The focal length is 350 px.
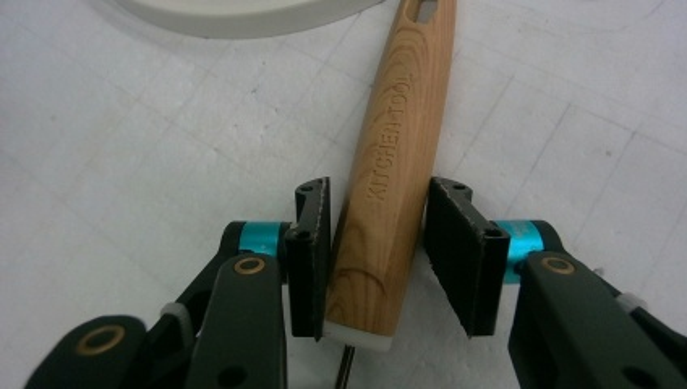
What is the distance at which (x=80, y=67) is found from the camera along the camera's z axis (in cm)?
14.6

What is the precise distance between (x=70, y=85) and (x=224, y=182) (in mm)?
86

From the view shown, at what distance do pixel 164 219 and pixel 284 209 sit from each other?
0.144ft

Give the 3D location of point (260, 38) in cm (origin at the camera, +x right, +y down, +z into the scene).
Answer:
(-3.2, -5.9, 13.3)

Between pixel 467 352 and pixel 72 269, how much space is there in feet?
0.443

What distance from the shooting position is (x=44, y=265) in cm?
12.7

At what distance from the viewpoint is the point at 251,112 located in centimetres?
12.7

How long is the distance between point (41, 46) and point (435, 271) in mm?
188

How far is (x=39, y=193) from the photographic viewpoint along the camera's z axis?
0.135 meters

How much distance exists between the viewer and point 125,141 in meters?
0.133

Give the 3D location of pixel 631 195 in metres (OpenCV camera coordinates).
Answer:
(0.081, 0.000, 0.098)

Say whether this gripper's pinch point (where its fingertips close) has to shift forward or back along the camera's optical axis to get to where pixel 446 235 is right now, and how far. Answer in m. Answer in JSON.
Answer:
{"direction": "back", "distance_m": 0.032}

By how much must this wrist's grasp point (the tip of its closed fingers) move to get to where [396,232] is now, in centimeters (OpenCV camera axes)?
(0.5, 0.4, -1.9)

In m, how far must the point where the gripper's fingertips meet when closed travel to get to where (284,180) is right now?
0.031

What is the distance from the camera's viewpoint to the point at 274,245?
7.7cm

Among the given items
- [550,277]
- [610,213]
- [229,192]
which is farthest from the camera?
[229,192]

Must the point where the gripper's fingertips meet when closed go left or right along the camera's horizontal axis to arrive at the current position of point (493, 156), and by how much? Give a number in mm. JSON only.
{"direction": "right", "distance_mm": 37}

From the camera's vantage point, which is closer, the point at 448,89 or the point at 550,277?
the point at 550,277

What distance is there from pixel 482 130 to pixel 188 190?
101 mm

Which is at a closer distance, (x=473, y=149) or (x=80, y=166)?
(x=473, y=149)

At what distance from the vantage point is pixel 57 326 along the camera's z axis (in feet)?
0.396

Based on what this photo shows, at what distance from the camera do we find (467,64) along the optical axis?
116 mm

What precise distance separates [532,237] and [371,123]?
54mm

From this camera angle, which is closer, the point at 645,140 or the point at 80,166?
the point at 645,140

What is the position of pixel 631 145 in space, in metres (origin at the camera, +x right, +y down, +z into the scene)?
(0.084, -0.014, 0.101)

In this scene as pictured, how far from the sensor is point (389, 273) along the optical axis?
0.310 ft

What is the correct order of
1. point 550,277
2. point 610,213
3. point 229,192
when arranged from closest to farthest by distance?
1. point 550,277
2. point 610,213
3. point 229,192
